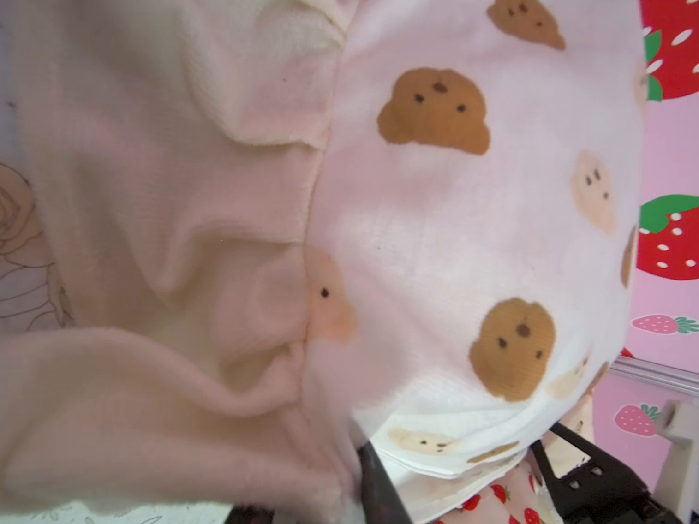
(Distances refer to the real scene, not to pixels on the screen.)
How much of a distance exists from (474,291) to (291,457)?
72mm

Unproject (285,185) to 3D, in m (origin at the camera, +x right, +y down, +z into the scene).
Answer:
(-0.021, -0.023, 0.100)

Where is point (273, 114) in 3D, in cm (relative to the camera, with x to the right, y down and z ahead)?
(-2.5, -4.5, 10.0)

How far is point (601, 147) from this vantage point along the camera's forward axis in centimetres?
14.2

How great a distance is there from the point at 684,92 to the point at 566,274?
0.474 metres

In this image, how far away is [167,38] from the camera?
0.091m

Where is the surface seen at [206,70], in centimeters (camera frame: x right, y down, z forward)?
(-4.4, -5.5, 9.3)

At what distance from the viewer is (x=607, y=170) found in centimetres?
14.5

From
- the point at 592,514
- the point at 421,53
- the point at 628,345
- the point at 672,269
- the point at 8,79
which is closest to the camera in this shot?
the point at 8,79

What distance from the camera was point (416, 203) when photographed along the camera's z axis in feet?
0.323

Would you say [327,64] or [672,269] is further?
[672,269]

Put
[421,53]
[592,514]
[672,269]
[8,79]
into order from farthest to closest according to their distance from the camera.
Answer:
[672,269], [592,514], [421,53], [8,79]

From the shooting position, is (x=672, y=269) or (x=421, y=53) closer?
(x=421, y=53)

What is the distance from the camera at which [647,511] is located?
0.231 meters

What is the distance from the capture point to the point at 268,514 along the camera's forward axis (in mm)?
64

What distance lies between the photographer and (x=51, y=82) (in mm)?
89

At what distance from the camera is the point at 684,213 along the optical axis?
0.512 meters

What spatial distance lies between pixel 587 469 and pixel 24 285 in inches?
14.50

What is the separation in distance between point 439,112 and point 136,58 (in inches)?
3.89

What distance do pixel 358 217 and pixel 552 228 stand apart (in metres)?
0.076

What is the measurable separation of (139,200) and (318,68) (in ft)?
0.242

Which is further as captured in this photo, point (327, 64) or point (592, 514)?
point (592, 514)

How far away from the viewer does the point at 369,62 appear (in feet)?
0.358
